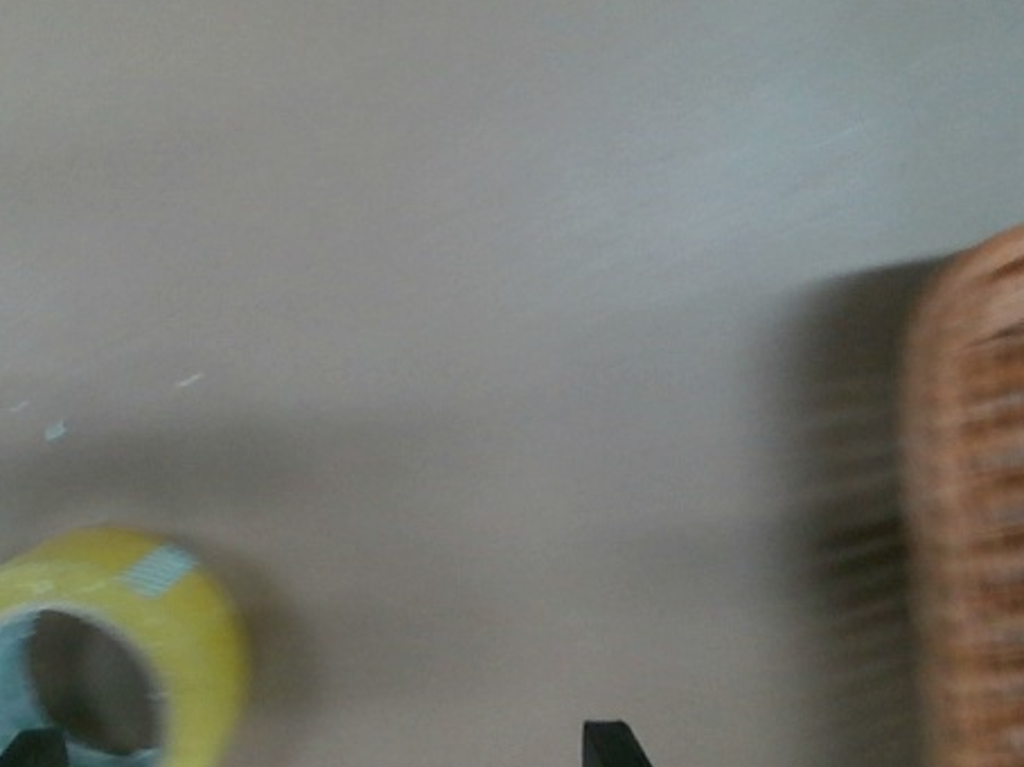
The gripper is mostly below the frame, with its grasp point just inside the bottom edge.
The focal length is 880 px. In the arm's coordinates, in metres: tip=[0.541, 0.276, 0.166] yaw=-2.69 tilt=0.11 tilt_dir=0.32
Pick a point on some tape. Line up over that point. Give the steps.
Tape: pixel (125, 583)
Spot straight below the gripper: (394, 550)
Gap right in the picture ≈ -0.080 m
Gap up in the picture ≈ 0.000 m
Picture right, in the arm's axes = (cos(yaw), sin(yaw)) = (cos(-2.69), sin(-2.69)) = (-0.900, -0.436)
Picture up, in the arm's axes = (-sin(yaw), cos(yaw)) = (0.436, -0.900)
Move = gap right × picture right + gap up × picture up = -0.080 × (-0.900, -0.436) + 0.000 × (0.436, -0.900) = (0.072, 0.035) m
Target = tip + move = (0.541, 0.276) + (0.072, 0.035) = (0.613, 0.311) m
Length of the move = √(0.072² + 0.035²) = 0.080 m
Lined up before the move (within 0.02 m)? 0.080 ≥ 0.02, so no
